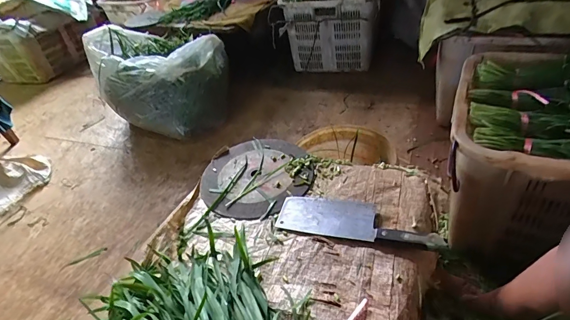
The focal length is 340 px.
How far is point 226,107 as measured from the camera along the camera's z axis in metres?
1.50

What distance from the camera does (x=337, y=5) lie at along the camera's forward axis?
4.681ft

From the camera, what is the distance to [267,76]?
5.434ft

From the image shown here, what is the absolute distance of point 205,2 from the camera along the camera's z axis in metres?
1.61

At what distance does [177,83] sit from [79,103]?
811mm

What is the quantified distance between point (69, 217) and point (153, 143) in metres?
0.42

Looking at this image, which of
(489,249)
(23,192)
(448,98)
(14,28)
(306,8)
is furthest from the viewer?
(14,28)

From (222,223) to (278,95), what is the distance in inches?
39.45

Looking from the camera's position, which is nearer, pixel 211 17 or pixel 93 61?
pixel 93 61

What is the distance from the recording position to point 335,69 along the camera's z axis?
1.69m

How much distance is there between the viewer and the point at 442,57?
3.530ft

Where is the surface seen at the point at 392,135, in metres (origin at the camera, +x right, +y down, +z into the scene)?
(0.416, -0.095, 1.320)

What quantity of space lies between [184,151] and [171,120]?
0.433 feet

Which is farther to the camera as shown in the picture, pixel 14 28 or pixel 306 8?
pixel 14 28

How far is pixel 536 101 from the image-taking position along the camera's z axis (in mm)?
724

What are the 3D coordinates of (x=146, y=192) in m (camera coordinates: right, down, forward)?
(-0.489, 0.116, 1.203)

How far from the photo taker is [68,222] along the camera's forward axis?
112.9cm

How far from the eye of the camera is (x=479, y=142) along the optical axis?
652mm

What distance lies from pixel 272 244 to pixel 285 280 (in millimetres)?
79

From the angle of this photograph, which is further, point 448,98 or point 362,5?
point 362,5

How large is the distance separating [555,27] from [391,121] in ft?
1.88

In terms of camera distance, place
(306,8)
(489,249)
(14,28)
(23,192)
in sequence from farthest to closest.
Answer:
(14,28) > (306,8) > (23,192) > (489,249)

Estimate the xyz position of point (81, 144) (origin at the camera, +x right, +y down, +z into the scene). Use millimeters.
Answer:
(-889, -66, 1494)
